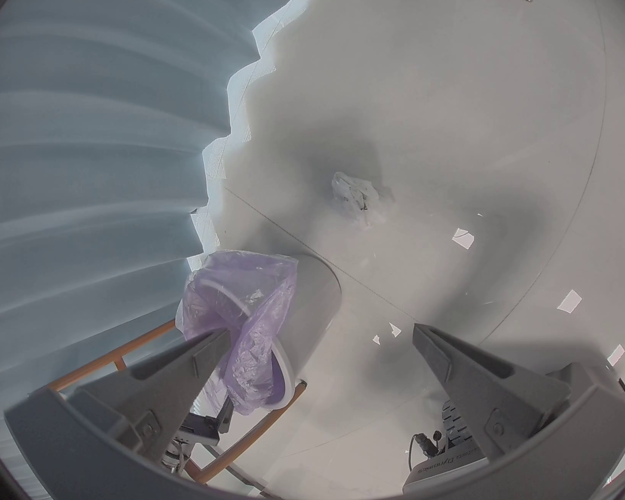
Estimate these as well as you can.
Q1. Which one is more in the foreground, the spot at pixel <458, 296> or the spot at pixel <402, 406>?
A1. the spot at pixel <458, 296>

Q2. What's the front-to-back distance from the spot at pixel <254, 196> to the spot at pixel <213, 235>, relative to the camera, in centimetres?
A2. 11.9 cm

Q3. camera to the spot at pixel <209, 230> distance pls
Give it in centimetres.
A3. 59.8 cm

